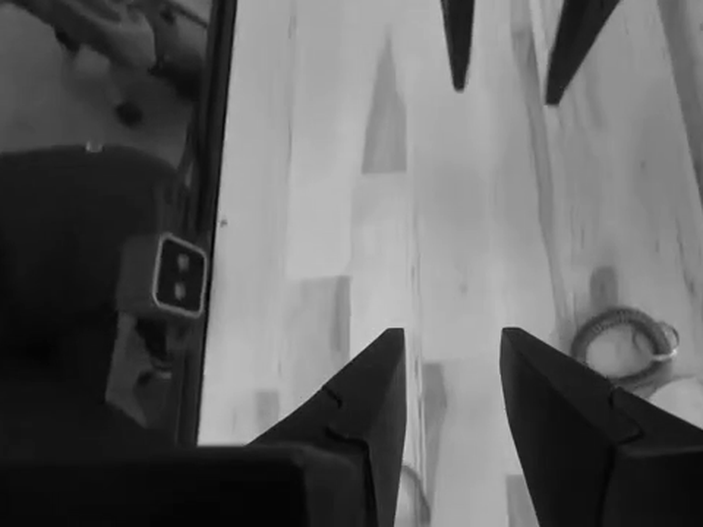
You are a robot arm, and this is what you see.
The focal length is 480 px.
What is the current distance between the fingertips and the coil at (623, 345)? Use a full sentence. The gap from the gripper tips to the coil at (623, 345) is around 7.8 in.
